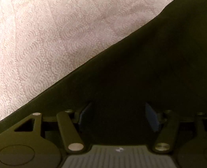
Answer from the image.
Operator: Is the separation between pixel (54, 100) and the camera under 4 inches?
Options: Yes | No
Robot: No
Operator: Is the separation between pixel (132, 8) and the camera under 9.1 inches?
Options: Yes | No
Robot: Yes
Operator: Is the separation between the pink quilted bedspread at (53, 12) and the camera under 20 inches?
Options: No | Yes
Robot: Yes
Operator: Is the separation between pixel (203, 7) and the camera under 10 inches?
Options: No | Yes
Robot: Yes
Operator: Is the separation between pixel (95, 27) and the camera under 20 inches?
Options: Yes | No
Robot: Yes
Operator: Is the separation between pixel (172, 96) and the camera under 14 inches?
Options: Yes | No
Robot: Yes
